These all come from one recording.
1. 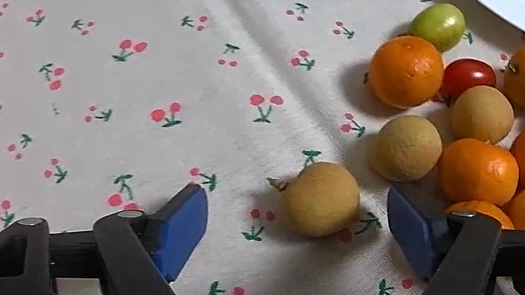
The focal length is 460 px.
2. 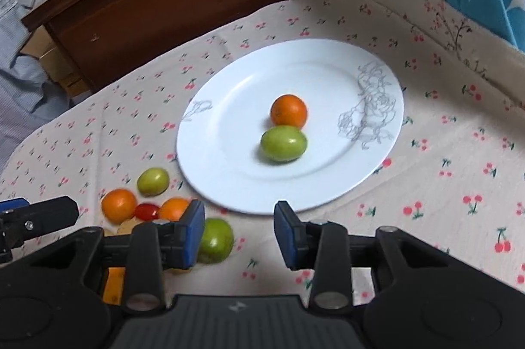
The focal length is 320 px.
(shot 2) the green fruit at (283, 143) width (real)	37 mm
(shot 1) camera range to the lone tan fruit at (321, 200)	157 mm
